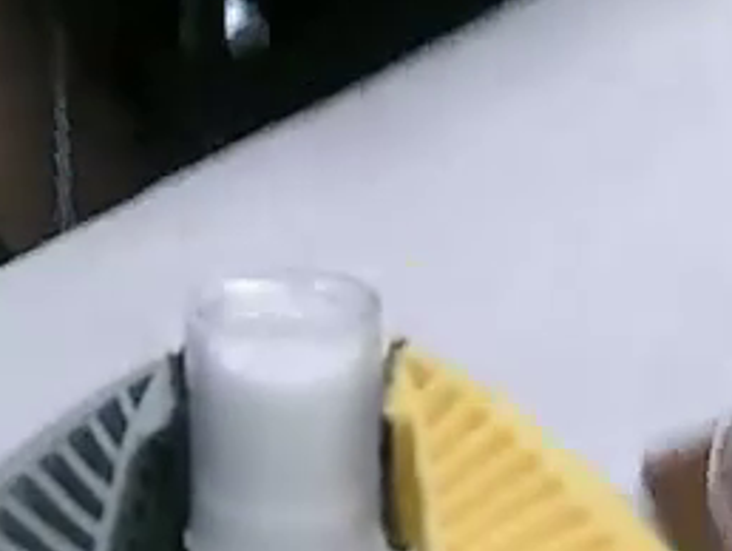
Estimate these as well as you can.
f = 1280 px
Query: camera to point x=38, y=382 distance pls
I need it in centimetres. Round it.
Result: 51
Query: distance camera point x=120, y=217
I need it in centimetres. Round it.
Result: 55
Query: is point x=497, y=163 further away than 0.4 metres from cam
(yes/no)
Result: yes
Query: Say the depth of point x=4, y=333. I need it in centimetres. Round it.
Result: 54
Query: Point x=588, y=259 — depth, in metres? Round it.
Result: 0.44
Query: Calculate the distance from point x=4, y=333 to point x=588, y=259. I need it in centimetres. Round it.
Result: 25
